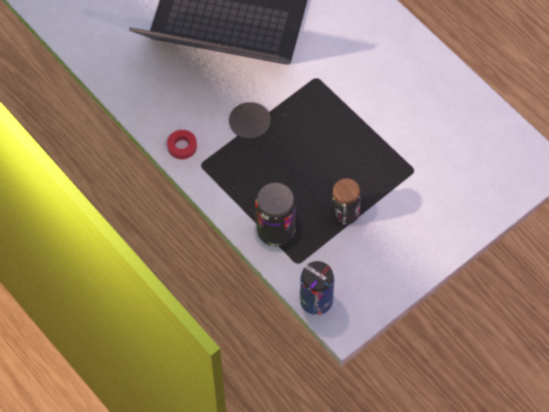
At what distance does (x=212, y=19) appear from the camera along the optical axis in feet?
11.953

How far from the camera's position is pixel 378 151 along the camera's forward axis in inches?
137.48

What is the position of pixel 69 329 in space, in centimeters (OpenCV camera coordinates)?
(-47.4, 28.4, 368.9)

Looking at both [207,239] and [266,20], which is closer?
[266,20]

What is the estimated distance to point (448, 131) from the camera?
3.514m

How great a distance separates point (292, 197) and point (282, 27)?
528mm

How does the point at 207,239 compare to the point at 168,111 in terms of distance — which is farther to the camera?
the point at 207,239

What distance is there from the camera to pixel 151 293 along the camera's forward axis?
9.040ft

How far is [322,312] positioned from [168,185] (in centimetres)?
105.8

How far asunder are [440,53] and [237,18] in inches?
18.46

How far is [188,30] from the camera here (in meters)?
3.629

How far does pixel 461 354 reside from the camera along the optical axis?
4.014 metres

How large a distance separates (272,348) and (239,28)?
0.860 metres

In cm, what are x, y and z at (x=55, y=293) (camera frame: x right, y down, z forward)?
(-48.7, 19.5, 355.0)

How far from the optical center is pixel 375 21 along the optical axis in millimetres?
3653

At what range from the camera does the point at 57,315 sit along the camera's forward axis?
3.699 m

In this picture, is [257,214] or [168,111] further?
[168,111]
